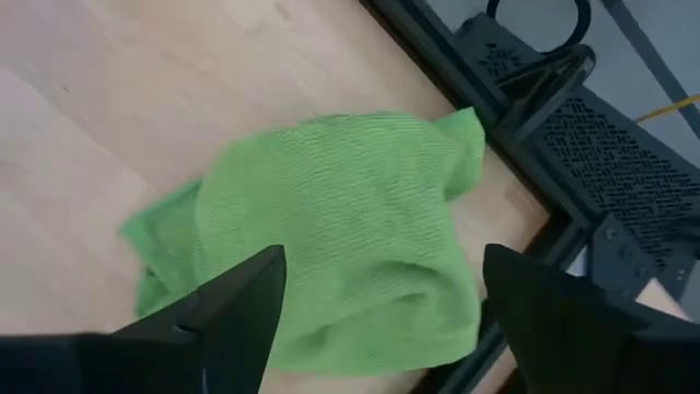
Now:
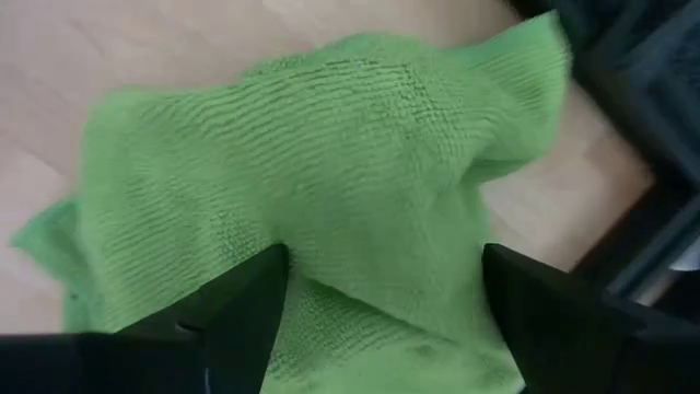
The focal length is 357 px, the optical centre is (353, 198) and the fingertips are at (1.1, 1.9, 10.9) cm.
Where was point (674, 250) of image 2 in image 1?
[563, 261]
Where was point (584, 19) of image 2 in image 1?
[491, 110]
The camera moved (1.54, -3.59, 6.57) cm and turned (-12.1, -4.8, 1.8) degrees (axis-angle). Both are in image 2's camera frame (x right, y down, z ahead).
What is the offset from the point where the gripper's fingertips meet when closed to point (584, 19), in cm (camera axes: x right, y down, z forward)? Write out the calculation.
Same point in image 1: (491, 110)
Lens distortion: small
With the camera's turn undone = (491, 110) rotated by (12.1, 4.8, -1.8) degrees = (536, 13)
Parallax in x = 536 − 584 = -48 px
Pixels from centre = 536 − 353 = 183 px
Depth = (focal length × move right − pixels from centre × move ahead) / parallax = (357 × 1.54 − 183 × 6.57) / (-48) = (549.78 − 1202.31) / (-48) = -652.53 / (-48) = 13.6 cm
Right of the camera ≈ 9.0 cm
Down from the camera ≈ -7.0 cm
Offset = (right, down, depth) − fingertips = (9.0, -7.0, 13.6) − (1.1, 1.9, 10.9) = (7.9, -8.9, 2.7) cm
Would closing now pinch that exact spot? no
